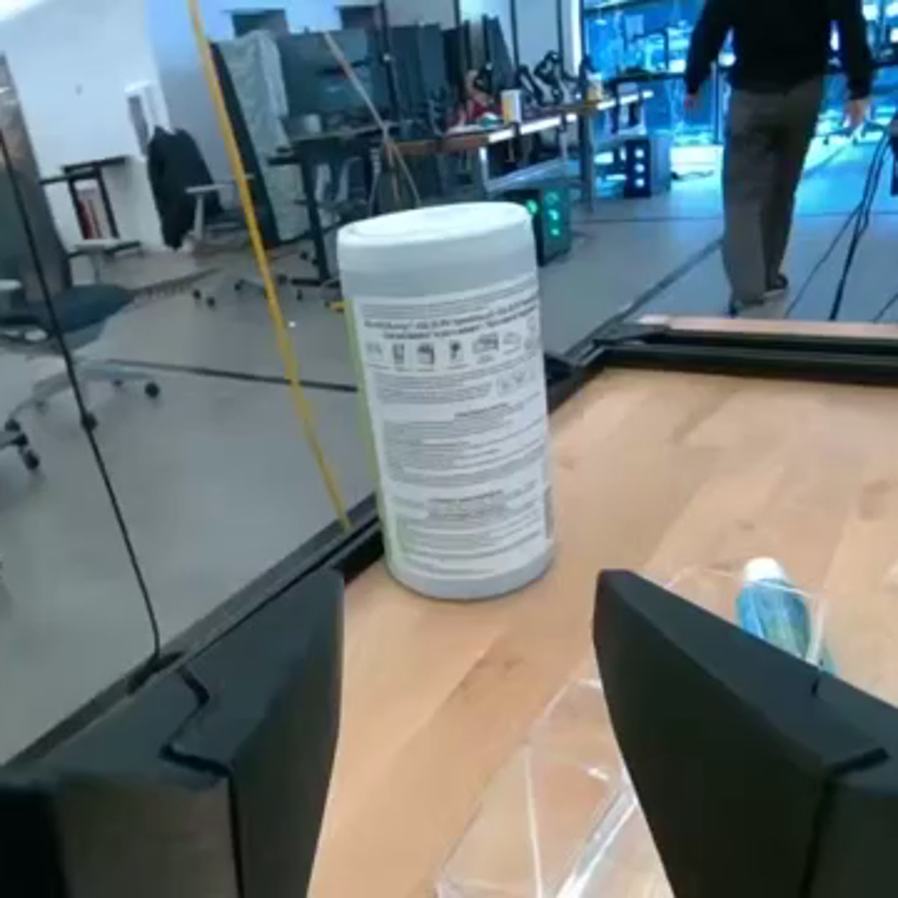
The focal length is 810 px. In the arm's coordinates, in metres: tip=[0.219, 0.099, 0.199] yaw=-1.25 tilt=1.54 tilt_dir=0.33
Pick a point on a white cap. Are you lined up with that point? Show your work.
White cap: at (764, 569)
Spot straight below the gripper: below the image
Gap right in the image ≈ 0.165 m
Gap up in the image ≈ 0.283 m
Image right, in the arm's axes = (cos(yaw), sin(yaw)) = (cos(-1.25), sin(-1.25)) = (0.315, -0.949)
Image up, in the arm's axes = (-sin(yaw), cos(yaw)) = (0.949, 0.315)
Move = gap right × image right + gap up × image up = 0.165 × (0.315, -0.949) + 0.283 × (0.949, 0.315) = (0.321, -0.067) m
Goal = tip + move = (0.219, 0.099) + (0.321, -0.067) = (0.540, 0.032) m
Distance to move = √(0.321² + (-0.067)²) = 0.328 m
Lined up (within 0.02 m)? 0.328 ≥ 0.02, so no
